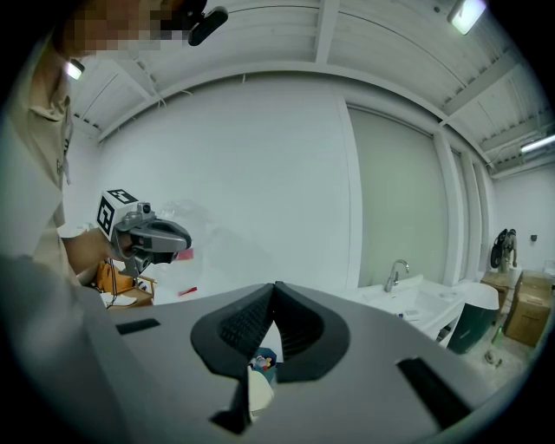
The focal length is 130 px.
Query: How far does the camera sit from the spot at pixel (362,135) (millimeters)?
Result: Somewhere near 1055 mm.
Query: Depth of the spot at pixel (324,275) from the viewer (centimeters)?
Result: About 82.0 cm from the camera.
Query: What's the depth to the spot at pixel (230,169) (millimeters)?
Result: About 892 mm from the camera.
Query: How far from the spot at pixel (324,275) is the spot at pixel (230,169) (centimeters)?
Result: 99.7 cm or so.
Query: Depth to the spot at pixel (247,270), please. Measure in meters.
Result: 0.839 m or so.
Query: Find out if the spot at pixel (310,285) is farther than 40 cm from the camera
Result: yep
